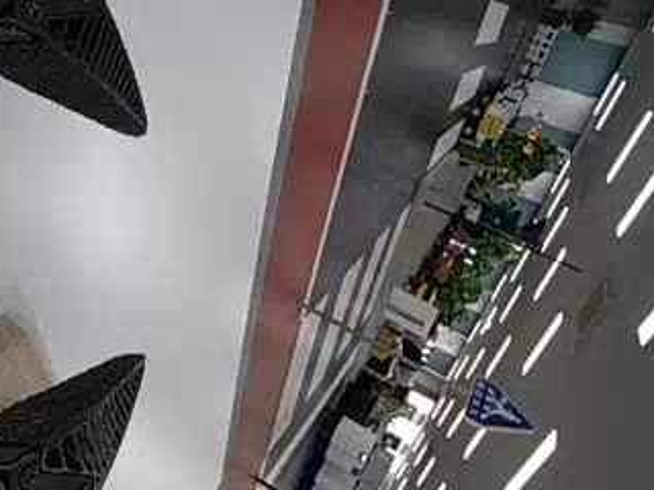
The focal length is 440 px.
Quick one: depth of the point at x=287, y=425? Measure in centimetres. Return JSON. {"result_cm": 557}
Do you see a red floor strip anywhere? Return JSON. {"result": true}
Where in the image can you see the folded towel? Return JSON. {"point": null}
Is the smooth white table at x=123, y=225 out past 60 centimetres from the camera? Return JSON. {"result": false}
